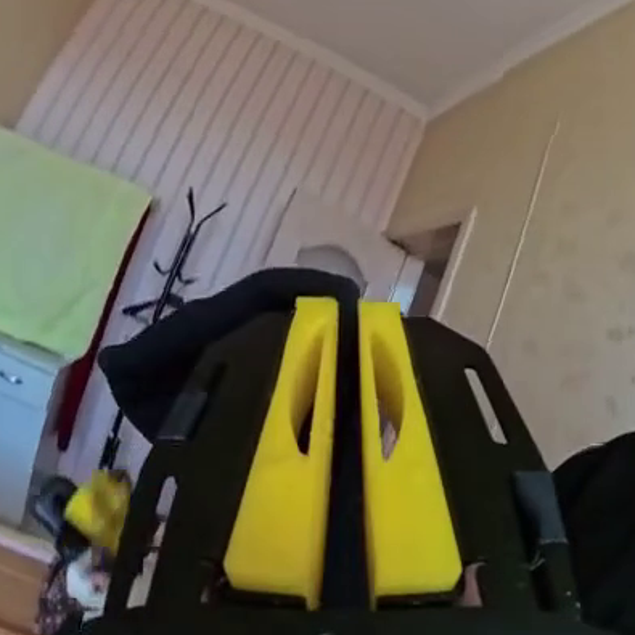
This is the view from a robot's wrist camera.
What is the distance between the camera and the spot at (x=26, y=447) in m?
About 1.59 m.

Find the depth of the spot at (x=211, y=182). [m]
About 2.09 m.

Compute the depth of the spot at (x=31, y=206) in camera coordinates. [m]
About 1.72 m.

